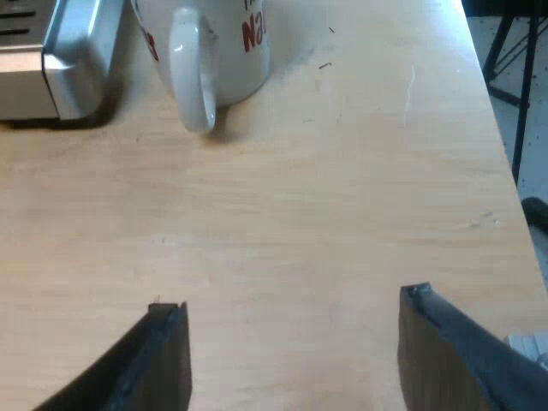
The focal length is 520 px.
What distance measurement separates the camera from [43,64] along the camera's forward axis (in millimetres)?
319

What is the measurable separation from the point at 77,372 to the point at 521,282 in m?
0.245

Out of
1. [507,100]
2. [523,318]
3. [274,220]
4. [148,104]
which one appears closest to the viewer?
[523,318]

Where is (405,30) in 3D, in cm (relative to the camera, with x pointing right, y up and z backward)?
(9.3, 13.9, -39.7)

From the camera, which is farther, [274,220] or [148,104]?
[148,104]

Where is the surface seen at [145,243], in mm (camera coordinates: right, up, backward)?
(-82, -17, -315)

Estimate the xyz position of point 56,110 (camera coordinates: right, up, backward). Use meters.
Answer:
(-0.146, 0.068, -0.342)

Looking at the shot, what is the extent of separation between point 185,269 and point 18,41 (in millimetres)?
175

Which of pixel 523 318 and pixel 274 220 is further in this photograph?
pixel 274 220

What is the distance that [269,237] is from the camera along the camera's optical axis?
12.33 inches

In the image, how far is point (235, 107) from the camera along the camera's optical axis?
0.366 meters

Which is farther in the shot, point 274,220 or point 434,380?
point 274,220

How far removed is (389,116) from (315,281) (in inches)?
5.18

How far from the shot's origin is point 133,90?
0.378m

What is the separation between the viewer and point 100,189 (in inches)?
13.23

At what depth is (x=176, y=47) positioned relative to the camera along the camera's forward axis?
0.921ft

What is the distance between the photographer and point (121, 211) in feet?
1.073

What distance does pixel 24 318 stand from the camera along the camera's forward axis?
0.294 metres

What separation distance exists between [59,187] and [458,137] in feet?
0.855

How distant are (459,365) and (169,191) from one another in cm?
26.8

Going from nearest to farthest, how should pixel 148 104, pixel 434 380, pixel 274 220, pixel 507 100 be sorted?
1. pixel 434 380
2. pixel 274 220
3. pixel 148 104
4. pixel 507 100

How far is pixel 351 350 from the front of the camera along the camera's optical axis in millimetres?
277

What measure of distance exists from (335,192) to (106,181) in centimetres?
14.7
